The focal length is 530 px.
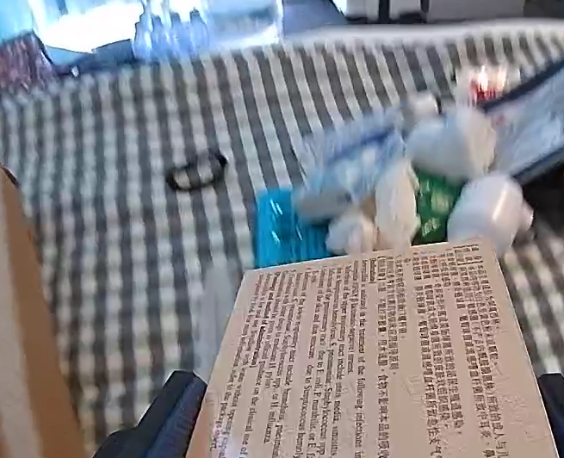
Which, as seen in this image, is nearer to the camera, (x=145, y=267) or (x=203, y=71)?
(x=145, y=267)

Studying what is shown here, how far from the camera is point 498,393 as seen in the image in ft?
0.31

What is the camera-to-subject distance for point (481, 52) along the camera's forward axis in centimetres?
40.1

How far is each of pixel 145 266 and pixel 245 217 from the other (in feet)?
0.22

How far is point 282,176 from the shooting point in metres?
0.34

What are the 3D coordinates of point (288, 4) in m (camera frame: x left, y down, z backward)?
(-0.004, -0.855, -1.897)

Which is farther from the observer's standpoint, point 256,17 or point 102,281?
point 256,17

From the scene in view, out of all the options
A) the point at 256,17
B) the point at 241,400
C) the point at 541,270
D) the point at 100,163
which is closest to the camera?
the point at 241,400

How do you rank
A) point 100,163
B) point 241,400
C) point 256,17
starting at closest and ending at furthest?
point 241,400 < point 100,163 < point 256,17

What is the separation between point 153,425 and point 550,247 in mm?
281

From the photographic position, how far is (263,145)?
35.7 cm

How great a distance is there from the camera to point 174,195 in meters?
0.33

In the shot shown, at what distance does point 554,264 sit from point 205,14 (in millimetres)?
1410

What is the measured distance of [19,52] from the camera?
145.1 cm

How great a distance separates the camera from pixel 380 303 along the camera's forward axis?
0.13 m

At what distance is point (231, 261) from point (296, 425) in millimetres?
203

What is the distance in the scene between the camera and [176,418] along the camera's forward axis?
9.9 centimetres

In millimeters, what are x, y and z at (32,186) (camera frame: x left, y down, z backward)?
(182, -31, -351)

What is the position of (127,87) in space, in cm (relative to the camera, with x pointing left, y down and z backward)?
(12.3, -10.9, -39.1)

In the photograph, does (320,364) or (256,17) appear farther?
(256,17)

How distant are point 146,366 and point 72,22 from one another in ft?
6.48

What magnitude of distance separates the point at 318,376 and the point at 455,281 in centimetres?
4.4

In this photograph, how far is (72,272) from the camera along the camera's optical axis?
303 millimetres
